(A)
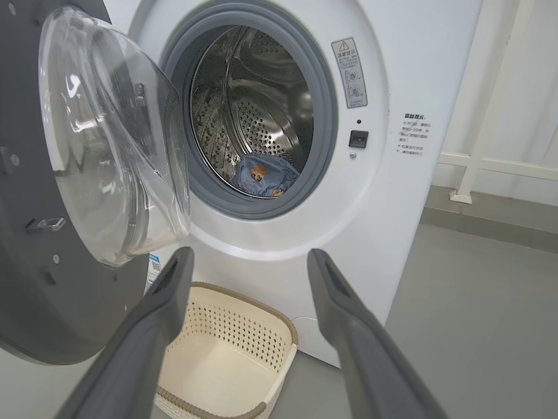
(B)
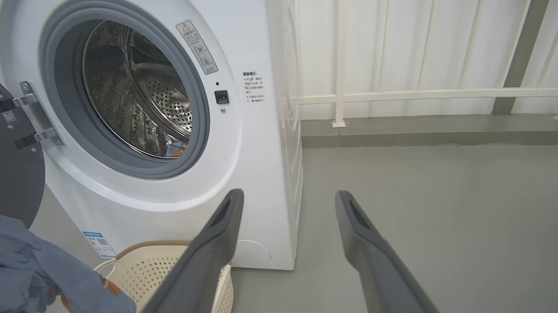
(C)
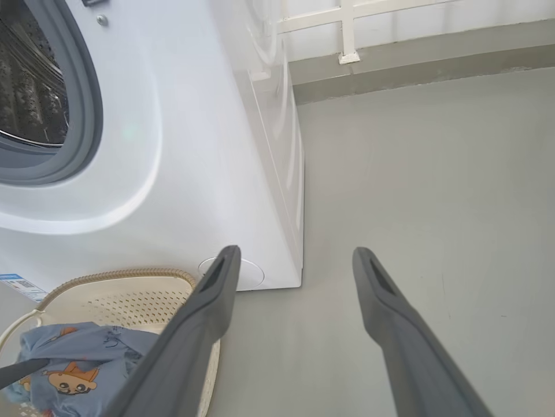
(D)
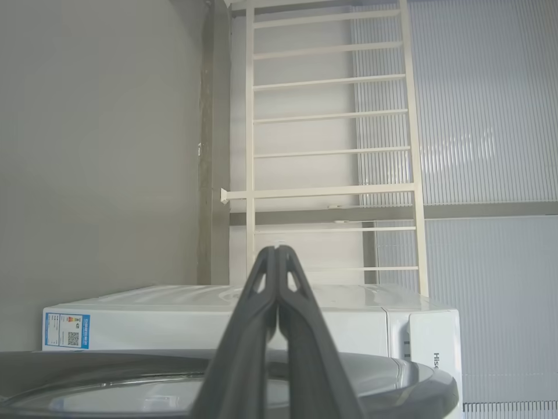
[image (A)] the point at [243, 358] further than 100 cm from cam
no
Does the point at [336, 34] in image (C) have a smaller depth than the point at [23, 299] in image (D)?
no
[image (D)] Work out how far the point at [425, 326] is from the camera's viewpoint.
~43.5 cm
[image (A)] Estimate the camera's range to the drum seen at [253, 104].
~74.0 cm
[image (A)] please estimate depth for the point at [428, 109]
~32.1 cm
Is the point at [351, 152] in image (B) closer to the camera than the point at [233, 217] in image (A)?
no
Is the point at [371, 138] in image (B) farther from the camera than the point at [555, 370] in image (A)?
yes
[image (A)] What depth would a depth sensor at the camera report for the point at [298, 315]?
~52.8 cm
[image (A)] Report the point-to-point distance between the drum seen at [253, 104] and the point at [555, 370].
~85.3 cm
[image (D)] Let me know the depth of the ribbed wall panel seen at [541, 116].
~109.1 cm
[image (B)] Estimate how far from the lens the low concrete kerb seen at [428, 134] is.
~107.1 cm
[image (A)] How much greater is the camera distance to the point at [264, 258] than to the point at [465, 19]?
~22.8 cm
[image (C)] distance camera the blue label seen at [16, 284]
~52.5 cm
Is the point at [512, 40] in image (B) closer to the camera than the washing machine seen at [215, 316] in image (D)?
no
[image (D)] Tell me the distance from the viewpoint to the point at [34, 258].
~54.9 cm
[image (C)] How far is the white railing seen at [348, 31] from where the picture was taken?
~79.6 cm
